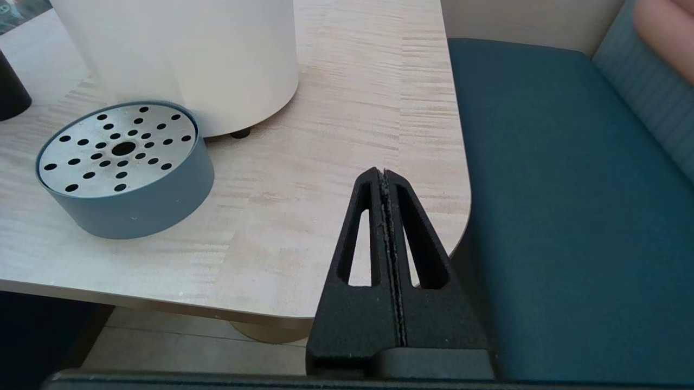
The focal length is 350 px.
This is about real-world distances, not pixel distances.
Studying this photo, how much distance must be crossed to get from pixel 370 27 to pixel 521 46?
2.622 feet

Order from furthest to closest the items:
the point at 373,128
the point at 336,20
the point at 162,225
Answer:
the point at 336,20, the point at 373,128, the point at 162,225

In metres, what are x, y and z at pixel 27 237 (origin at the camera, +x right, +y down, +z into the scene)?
(-0.250, 0.033, 0.273)

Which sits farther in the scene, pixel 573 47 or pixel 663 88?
pixel 573 47

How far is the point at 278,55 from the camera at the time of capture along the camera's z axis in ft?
1.112

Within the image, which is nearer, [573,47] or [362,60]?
[362,60]

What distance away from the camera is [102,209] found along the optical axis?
0.810 ft

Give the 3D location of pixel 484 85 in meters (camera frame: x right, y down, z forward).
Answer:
(0.383, -0.306, 0.971)

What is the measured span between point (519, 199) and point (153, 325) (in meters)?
1.050

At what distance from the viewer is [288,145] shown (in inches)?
13.92

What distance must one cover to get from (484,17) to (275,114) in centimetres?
113.6

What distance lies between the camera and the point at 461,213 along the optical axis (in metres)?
0.299

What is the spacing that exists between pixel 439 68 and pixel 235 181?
30.3 centimetres

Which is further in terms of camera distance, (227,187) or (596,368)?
(596,368)

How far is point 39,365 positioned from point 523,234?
1126 millimetres

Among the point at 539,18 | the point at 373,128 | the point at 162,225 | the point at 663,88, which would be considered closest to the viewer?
the point at 162,225

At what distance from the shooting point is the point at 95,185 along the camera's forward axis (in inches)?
9.86

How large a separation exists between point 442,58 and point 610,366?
0.491 meters

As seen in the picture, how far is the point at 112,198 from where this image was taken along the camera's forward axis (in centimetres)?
24.2

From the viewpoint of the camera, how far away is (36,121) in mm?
370

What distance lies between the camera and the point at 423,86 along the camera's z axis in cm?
42.7

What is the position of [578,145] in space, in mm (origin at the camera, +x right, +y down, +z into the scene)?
(532, -113, 799)

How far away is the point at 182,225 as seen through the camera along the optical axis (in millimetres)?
286
